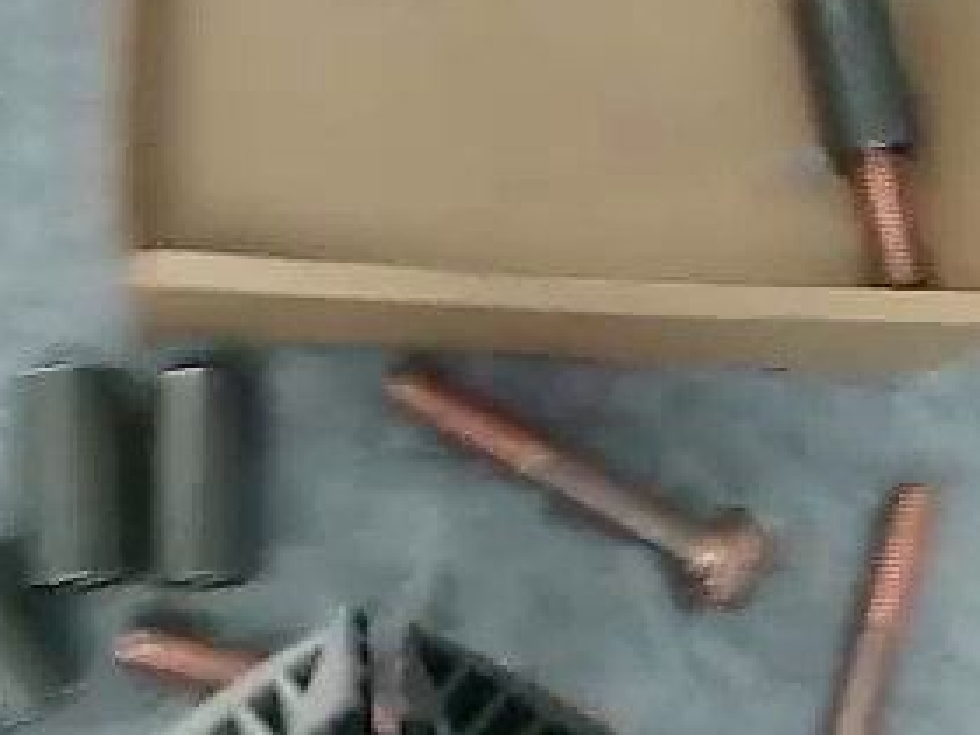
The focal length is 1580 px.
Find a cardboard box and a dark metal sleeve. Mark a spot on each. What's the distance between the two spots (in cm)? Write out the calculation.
Cardboard box: pixel (460, 61), depth ~ 27.6 cm
Dark metal sleeve: pixel (855, 78), depth ~ 28.1 cm
Difference in the image plane ~ 7.0 cm
Depth difference = 28.1 - 27.6 = 0.5 cm
Distance = sqrt(difference in the image plane**2 + depth difference**2) = sqrt(7.0**2 + 0.5**2) = 7.0 cm
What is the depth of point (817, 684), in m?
0.275
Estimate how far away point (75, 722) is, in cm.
24.0
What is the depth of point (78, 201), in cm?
25.4
